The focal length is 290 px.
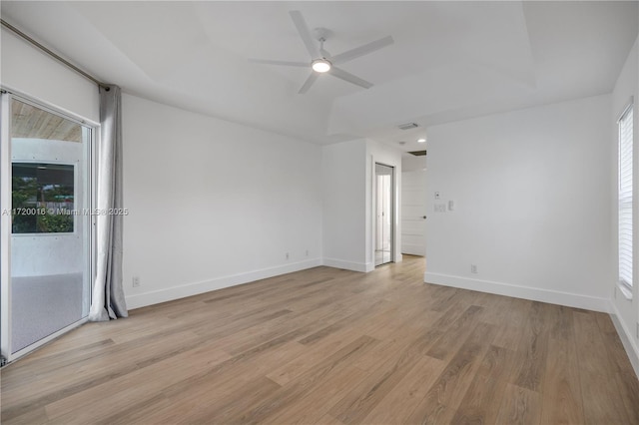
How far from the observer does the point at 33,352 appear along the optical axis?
8.20 ft

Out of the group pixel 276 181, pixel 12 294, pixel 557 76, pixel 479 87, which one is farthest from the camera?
pixel 276 181

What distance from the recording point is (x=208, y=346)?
2629 mm

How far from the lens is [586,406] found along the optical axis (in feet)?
6.04

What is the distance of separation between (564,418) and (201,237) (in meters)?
4.18

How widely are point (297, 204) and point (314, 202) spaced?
0.50 m

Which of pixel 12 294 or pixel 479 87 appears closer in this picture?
pixel 12 294

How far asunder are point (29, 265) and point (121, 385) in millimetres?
1587

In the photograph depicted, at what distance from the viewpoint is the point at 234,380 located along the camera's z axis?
2115mm

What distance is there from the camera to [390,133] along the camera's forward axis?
520cm

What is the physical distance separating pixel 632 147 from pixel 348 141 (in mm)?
4062

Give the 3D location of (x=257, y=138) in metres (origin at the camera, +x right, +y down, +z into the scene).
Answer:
(-1.08, -1.29, 5.01)

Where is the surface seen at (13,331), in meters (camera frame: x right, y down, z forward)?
(-2.72, 1.06, 2.57)

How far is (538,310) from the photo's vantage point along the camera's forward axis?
3527mm

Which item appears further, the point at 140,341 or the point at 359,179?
the point at 359,179

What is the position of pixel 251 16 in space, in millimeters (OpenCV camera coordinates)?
(-649, -1862, 2746)

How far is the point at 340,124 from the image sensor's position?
5.09 metres

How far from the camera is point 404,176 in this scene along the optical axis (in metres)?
7.98

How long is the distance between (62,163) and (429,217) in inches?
194

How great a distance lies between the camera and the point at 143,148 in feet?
12.1

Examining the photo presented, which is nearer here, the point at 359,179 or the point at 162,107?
the point at 162,107

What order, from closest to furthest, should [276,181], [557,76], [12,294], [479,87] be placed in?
[12,294], [557,76], [479,87], [276,181]

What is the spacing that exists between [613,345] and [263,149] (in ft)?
16.4
